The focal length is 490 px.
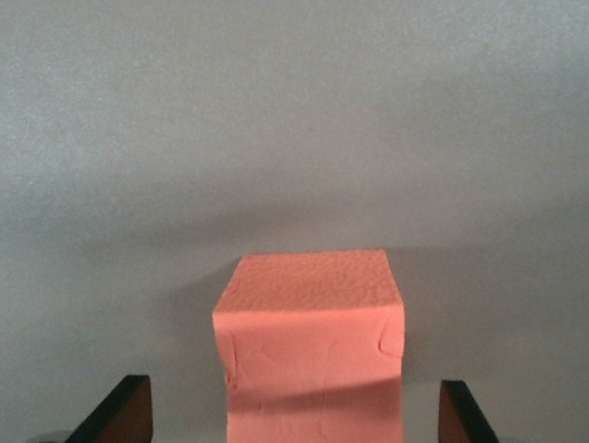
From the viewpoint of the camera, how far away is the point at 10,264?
21.4 centimetres

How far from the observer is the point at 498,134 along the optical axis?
18.7 cm

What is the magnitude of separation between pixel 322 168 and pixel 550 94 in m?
0.093

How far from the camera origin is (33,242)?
21.1 cm

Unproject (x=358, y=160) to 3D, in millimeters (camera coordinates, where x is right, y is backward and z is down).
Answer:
(26, -193, -24)

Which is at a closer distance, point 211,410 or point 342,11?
point 342,11

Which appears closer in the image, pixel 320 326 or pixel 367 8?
pixel 320 326

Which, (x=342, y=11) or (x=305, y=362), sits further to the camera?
(x=342, y=11)

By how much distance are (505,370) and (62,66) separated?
0.221 m

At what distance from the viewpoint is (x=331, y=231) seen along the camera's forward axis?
20.1 centimetres

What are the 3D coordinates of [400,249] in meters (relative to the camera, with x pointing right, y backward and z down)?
(0.044, -0.200, 0.011)

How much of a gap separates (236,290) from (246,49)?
0.297ft

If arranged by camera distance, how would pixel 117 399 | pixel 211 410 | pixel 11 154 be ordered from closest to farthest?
1. pixel 117 399
2. pixel 11 154
3. pixel 211 410

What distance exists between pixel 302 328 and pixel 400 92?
0.322ft

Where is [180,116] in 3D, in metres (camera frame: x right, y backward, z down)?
(-0.044, -0.194, -0.041)

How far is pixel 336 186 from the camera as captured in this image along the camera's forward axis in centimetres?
19.6

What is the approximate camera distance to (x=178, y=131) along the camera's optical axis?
196 mm

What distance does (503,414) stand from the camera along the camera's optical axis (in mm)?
213

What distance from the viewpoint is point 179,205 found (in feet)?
0.665

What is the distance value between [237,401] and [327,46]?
0.130m

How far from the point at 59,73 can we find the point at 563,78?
0.194m

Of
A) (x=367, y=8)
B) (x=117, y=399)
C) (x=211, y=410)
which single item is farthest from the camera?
(x=211, y=410)

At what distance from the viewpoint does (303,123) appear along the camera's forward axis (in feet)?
0.628
